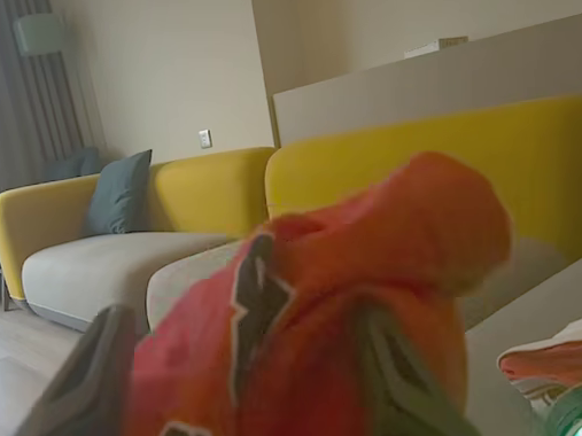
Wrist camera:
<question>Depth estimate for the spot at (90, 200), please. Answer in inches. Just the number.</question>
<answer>115.8</answer>
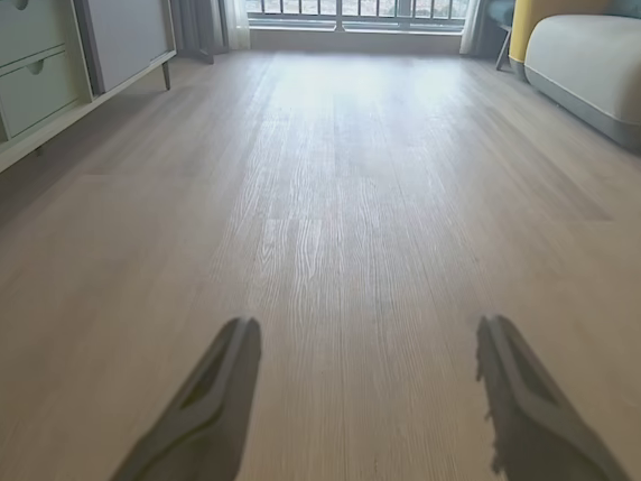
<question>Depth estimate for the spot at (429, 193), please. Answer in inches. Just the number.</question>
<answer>61.4</answer>
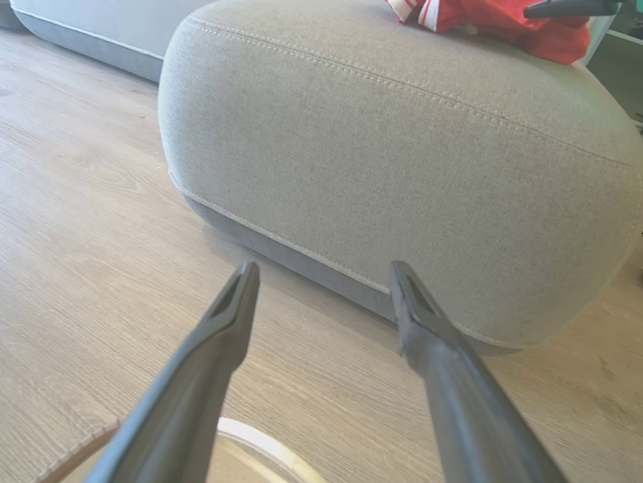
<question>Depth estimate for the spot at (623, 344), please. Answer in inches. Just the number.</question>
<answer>21.9</answer>
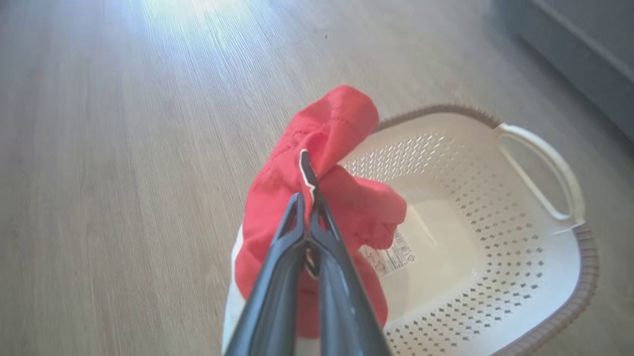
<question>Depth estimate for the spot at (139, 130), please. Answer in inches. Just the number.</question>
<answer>21.2</answer>
